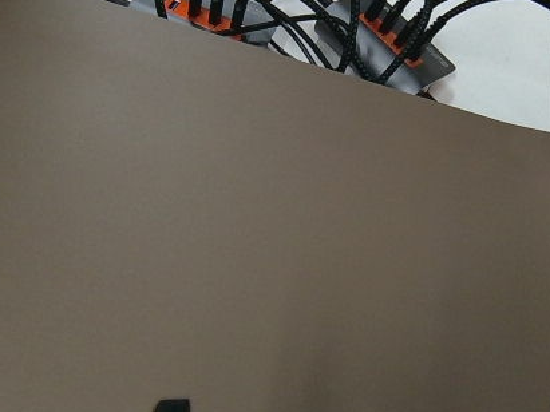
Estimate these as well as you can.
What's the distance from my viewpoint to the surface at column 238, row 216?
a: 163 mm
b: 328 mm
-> b
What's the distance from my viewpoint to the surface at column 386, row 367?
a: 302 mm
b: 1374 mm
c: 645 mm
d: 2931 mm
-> a
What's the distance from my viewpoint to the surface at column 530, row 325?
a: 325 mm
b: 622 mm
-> a
